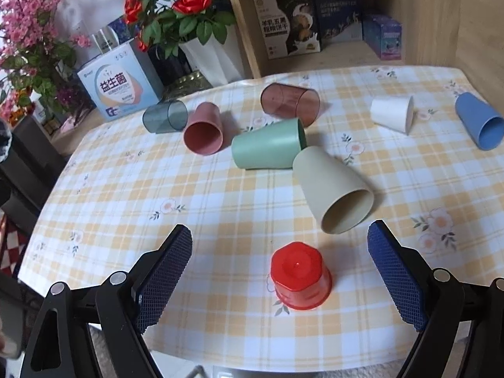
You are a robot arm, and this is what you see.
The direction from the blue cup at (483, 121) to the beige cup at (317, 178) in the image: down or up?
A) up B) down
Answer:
B
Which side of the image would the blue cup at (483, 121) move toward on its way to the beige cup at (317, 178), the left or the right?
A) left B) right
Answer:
A
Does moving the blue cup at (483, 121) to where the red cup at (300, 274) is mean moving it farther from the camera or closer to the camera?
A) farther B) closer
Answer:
B
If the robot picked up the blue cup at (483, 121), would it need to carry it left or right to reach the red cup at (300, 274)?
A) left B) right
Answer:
A
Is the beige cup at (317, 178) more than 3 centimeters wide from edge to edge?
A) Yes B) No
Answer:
A
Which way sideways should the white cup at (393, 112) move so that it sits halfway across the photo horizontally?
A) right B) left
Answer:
B
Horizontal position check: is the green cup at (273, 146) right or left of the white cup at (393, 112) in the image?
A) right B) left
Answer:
B
